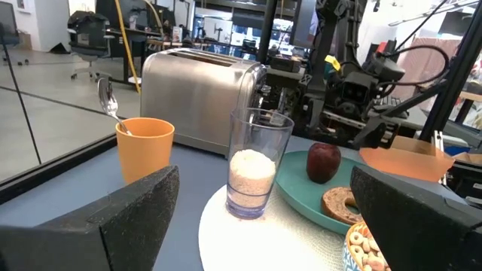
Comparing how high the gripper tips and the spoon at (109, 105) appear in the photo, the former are lower.
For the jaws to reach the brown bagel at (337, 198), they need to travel 15 cm right, 18 cm down and 25 cm forward.
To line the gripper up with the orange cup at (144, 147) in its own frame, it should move 15 cm left and 7 cm down.
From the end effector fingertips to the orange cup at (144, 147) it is 27 cm.
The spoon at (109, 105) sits 31 cm from the gripper's fingertips.
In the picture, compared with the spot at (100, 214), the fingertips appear higher.
